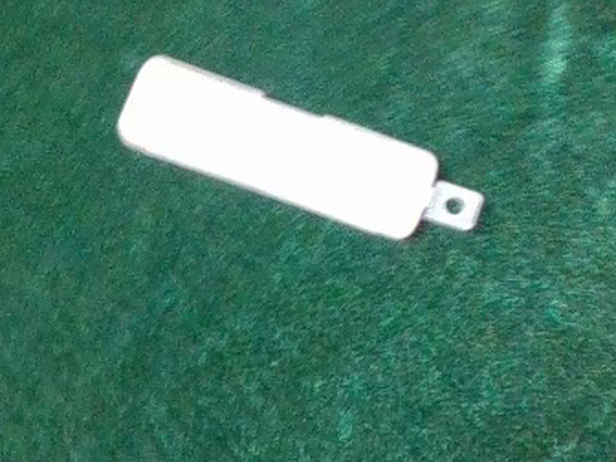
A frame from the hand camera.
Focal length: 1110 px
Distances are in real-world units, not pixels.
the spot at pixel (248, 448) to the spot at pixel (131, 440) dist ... 4.6 centimetres
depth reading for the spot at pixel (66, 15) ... 47.0 centimetres
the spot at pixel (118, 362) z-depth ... 43.6 centimetres
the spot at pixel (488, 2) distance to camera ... 47.7 centimetres
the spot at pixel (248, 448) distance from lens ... 42.9 centimetres
